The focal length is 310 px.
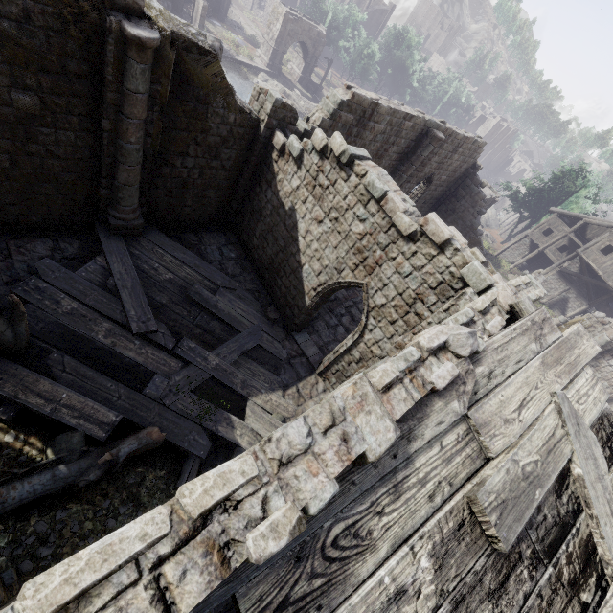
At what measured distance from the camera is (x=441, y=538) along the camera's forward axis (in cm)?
354

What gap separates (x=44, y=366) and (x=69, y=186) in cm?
532

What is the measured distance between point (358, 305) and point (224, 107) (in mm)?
10116

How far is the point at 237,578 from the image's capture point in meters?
2.68

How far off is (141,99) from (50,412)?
7623 mm

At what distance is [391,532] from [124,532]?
2719 millimetres

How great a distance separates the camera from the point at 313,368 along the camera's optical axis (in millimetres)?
11820

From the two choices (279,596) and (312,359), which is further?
(312,359)

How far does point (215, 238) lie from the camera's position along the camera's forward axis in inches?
521

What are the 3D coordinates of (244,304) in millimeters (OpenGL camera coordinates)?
(-2394, 93, -11875)

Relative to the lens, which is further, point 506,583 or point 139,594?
point 506,583

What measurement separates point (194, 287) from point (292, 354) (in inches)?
171

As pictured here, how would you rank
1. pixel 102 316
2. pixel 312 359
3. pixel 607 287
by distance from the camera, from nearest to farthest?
pixel 102 316, pixel 312 359, pixel 607 287

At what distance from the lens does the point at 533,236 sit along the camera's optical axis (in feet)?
115

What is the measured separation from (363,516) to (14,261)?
1129 centimetres

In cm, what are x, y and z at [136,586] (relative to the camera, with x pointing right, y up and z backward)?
(-102, -169, -185)

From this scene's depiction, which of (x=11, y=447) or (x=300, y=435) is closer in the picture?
(x=300, y=435)

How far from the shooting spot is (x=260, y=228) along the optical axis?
12.4m

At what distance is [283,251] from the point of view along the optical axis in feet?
38.2

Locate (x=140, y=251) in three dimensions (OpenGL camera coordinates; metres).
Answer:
(-5.68, 1.88, -10.47)

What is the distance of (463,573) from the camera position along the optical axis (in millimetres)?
3486

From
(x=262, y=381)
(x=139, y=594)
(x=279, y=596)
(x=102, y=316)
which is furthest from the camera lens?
(x=262, y=381)

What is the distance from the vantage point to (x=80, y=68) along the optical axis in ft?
23.0
